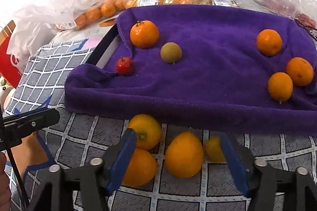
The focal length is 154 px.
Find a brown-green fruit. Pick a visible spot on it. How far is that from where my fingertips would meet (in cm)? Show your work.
Where the fingertips would meet: at (180, 135), depth ~ 12.9 cm
Brown-green fruit: at (171, 52), depth ~ 18.6 cm
Forward = object depth - fingertip depth = 18.6 - 12.9 = 5.7 cm
Right of the fingertips ~ -1.0 cm
Down from the fingertips ~ -8.6 cm
Straight-line distance = sqrt(forward**2 + right**2 + down**2) = sqrt(5.7**2 + (-1.0)**2 + (-8.6)**2) = 10.4 cm
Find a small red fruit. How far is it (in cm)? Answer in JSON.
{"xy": [124, 66], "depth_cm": 18.1}
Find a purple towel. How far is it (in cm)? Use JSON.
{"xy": [201, 77], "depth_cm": 18.0}
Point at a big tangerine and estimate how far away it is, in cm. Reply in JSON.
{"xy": [144, 34], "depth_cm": 20.1}
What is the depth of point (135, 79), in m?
0.19
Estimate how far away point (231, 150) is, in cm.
8.6
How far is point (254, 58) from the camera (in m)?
0.19
